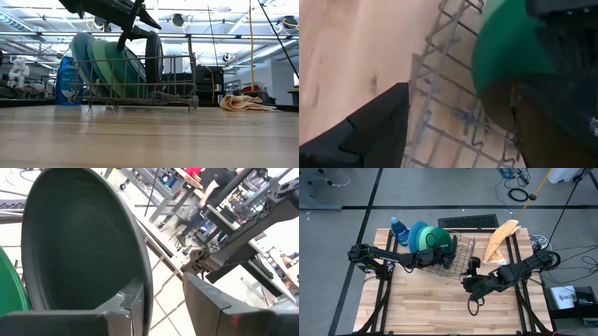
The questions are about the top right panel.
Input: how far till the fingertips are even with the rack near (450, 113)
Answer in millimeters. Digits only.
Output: 277
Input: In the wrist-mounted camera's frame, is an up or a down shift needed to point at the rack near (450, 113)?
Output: down
